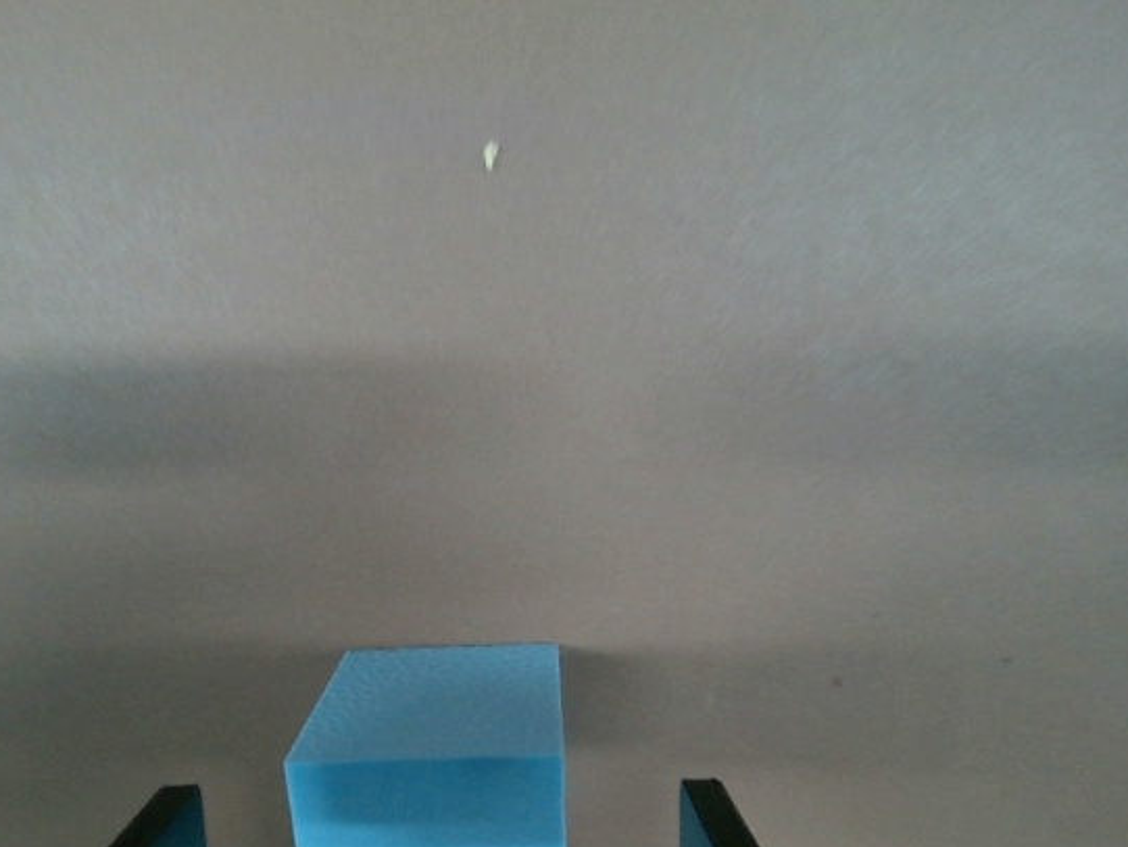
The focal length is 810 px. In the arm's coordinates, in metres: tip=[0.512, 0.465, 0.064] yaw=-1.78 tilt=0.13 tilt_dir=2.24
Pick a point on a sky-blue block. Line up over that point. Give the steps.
Sky-blue block: at (434, 827)
Where the gripper would land: (444, 797)
Error right in the picture ≈ -0.002 m
Error up in the picture ≈ -0.006 m
Picture right, in the arm's axes = (cos(yaw), sin(yaw)) = (cos(-1.78), sin(-1.78)) = (-0.208, -0.978)
Picture up, in the arm's axes = (-sin(yaw), cos(yaw)) = (0.978, -0.208)
Move = error right · picture right + error up · picture up = -0.002 · (-0.208, -0.978) + (-0.006) · (0.978, -0.208) = (-0.005, 0.003) m
Target = tip + move = (0.512, 0.465) + (-0.005, 0.003) = (0.507, 0.468) m
Distance to move = √((-0.005)² + 0.003²) = 0.006 m
Lined up before moving (within 0.02 m)? 0.006 < 0.02, so yes
